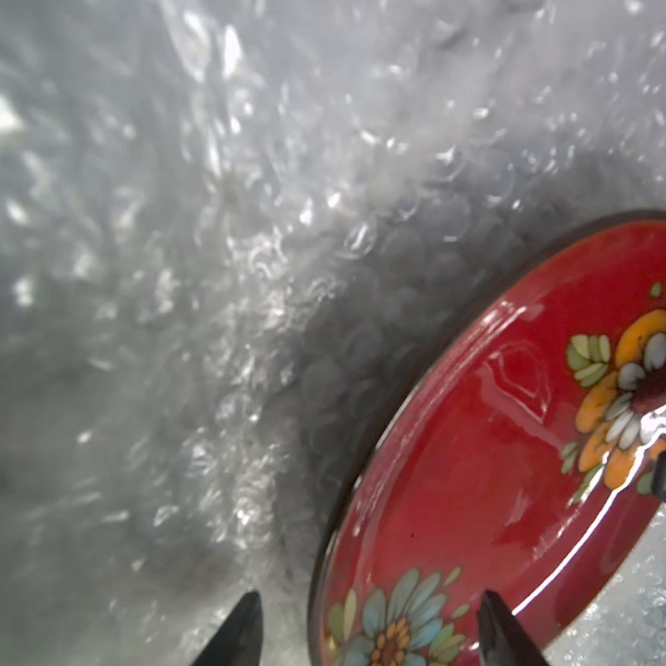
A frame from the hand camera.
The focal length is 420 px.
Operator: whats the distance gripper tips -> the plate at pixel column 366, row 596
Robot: 1.7 centimeters
